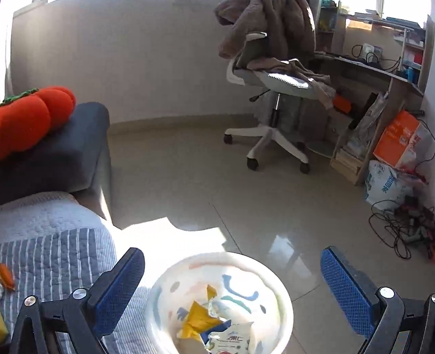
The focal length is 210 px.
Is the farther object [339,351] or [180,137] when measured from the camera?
[180,137]

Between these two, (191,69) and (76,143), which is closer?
(76,143)

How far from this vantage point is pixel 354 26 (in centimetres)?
110.4

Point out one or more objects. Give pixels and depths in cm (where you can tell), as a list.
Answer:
- office chair (273, 84): 85.8 cm
- orange wrapper (6, 274)
- yellow wrapper (198, 318): 31.1 cm
- white snack packet (228, 344)
- white trash bin (163, 276): 26.0 cm

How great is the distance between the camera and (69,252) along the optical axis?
0.951 feet

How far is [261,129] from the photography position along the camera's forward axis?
1.247 m

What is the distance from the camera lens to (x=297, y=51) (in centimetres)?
105.3

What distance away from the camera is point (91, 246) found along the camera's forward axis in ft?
1.017

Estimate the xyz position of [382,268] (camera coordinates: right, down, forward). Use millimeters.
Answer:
(654, 360, 585)

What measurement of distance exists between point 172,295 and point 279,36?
4.080 ft

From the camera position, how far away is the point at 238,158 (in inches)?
46.74

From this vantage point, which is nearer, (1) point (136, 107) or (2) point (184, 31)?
(2) point (184, 31)

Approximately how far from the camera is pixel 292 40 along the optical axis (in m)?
1.019

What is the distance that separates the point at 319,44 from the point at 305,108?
669mm

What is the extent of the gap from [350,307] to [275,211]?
0.808 metres

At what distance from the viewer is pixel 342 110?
125.6 centimetres

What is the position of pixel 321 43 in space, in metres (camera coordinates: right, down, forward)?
(0.856, -1.157, 1.362)

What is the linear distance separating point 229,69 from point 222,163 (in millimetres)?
557
